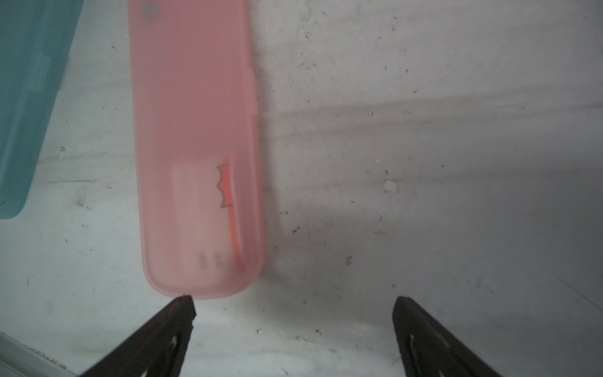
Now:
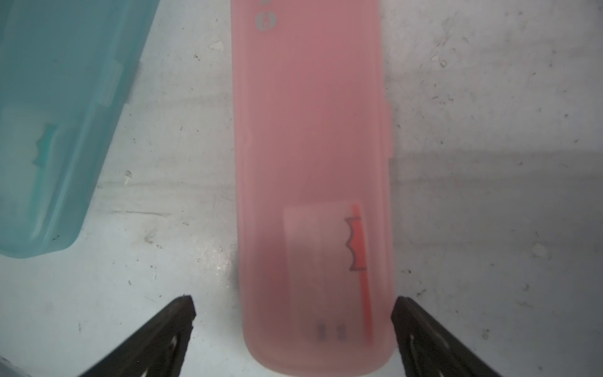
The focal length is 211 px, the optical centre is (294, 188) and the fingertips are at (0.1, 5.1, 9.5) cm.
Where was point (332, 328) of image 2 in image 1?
[210, 256]
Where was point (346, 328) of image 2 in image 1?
[220, 255]
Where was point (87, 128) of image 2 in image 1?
[23, 111]
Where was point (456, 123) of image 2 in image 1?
[320, 84]
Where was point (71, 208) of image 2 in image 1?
[15, 179]
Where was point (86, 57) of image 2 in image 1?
[20, 52]
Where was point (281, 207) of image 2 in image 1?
[168, 163]
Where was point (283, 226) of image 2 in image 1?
[170, 178]
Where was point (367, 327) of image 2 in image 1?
[235, 253]
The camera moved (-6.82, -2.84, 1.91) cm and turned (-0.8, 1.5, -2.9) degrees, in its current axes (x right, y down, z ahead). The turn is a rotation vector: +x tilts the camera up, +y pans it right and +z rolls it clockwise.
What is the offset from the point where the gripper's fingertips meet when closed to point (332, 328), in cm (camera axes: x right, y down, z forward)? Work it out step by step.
In image 1: (210, 256)
Lens distortion: small
Without the rotation = (210, 256) rotated by (0.8, -1.5, 2.9) degrees = (201, 249)
Disparity in x = 201 - 332 = -131 px
Pixels from centre = 201 - 294 = -93 px
Depth = (focal length × move right - pixels from centre × move ahead) / disparity = (211 × (-6.82) - (-93) × 1.91) / (-131) = (-1439.02 - (-177.63)) / (-131) = -1261.39 / (-131) = 9.6 cm
Right of the camera ≈ 1.7 cm
Down from the camera ≈ 6.0 cm
Offset = (right, down, depth) - fingertips = (1.7, 6.0, 9.6) - (0.1, 5.1, 9.5) = (1.6, 0.9, 0.1) cm
Between the fingers? yes
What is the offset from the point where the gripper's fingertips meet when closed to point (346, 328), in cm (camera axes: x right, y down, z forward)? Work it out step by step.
In image 1: (220, 255)
Lens distortion: small
Without the rotation = (220, 255) rotated by (0.8, -1.5, 2.9) degrees = (211, 248)
Disparity in x = 211 - 346 = -135 px
Pixels from centre = 211 - 294 = -83 px
Depth = (focal length × move right - pixels from centre × move ahead) / disparity = (211 × (-6.82) - (-83) × 1.91) / (-135) = (-1439.02 - (-158.53)) / (-135) = -1280.49 / (-135) = 9.5 cm
Right of the camera ≈ 2.3 cm
Down from the camera ≈ 5.9 cm
Offset = (right, down, depth) - fingertips = (2.3, 5.9, 9.5) - (0.1, 5.1, 9.5) = (2.2, 0.8, 0.0) cm
Between the fingers? maybe
